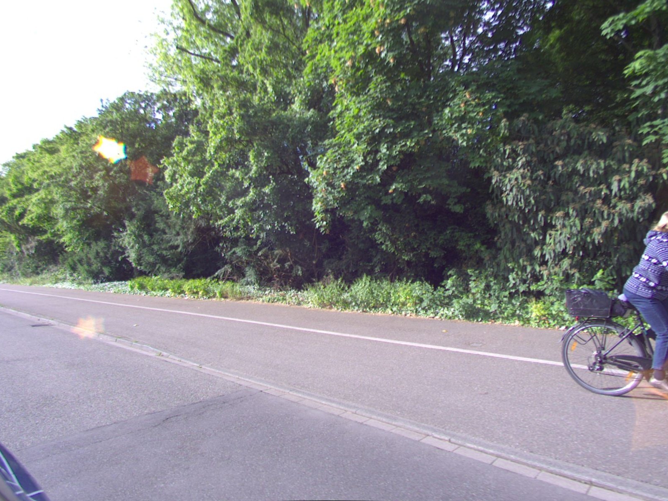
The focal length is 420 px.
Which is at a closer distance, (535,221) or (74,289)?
(535,221)

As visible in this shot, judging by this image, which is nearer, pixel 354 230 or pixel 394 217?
pixel 394 217

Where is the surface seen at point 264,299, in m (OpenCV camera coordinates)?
(-2.36, 1.62, 14.18)

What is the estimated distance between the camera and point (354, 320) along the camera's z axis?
9353 millimetres

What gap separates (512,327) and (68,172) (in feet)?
79.0

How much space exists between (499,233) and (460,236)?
87 cm

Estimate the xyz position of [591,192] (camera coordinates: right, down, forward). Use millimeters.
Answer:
(4529, -995, 7351)

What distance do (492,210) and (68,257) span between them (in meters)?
28.3

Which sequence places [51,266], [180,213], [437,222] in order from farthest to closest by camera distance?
[51,266], [180,213], [437,222]

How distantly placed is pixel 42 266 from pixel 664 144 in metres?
37.7

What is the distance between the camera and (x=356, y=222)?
35.7 feet

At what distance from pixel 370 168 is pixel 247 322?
4.74 m

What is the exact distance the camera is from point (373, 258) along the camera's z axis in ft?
39.9

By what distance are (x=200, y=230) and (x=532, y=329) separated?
46.2 feet

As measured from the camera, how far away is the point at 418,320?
862 cm

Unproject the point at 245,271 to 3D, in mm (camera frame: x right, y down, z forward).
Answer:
(-3334, 753, 15747)

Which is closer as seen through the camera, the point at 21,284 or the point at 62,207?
the point at 62,207

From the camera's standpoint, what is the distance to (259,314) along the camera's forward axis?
11435 mm

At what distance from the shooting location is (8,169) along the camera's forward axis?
42.4 meters

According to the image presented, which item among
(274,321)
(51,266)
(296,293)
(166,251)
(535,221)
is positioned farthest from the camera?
(51,266)

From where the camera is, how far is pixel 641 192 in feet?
22.6

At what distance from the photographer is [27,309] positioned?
17.5 m

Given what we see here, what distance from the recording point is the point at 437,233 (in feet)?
32.6
